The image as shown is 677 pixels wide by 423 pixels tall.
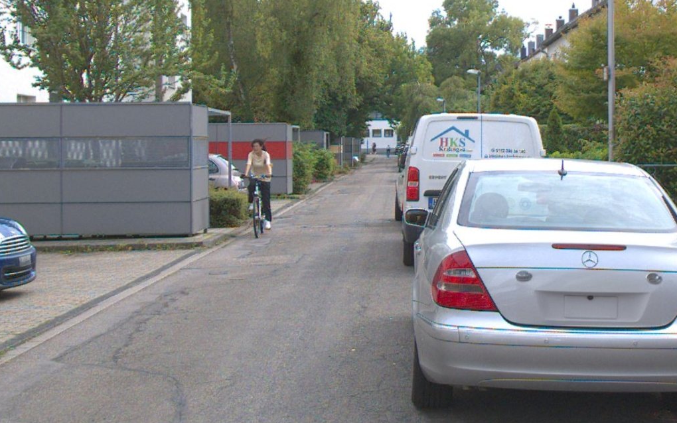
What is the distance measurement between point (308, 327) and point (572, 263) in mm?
4304

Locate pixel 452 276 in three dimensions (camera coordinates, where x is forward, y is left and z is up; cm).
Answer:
(552, -59, -32)

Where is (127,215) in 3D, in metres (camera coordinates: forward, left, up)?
(19.31, 3.67, -0.05)

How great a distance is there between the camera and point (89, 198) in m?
19.3

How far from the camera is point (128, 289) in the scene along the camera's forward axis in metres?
13.0

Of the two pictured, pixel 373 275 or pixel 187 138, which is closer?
pixel 373 275

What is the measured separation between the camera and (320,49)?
159 feet

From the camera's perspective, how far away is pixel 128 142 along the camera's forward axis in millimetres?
19239

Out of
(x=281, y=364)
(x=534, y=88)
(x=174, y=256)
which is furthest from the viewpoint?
(x=534, y=88)

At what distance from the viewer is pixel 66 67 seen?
78.0ft

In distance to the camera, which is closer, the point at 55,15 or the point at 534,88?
the point at 55,15

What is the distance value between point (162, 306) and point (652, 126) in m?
7.37

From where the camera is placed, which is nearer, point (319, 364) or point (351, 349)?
point (319, 364)

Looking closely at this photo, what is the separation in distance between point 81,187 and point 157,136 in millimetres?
1553

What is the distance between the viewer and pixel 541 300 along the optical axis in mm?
5406

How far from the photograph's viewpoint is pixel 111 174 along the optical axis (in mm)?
19302

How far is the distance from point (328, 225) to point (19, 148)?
20.2 ft

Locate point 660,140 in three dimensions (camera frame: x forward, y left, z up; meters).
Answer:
(14.70, -4.52, 0.93)

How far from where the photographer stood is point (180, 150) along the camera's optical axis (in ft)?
63.0

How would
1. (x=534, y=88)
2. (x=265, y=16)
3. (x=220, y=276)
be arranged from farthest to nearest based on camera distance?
1. (x=265, y=16)
2. (x=534, y=88)
3. (x=220, y=276)

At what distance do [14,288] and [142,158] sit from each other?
7.36m

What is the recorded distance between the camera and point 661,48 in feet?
59.2

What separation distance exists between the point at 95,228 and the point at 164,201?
1247 mm
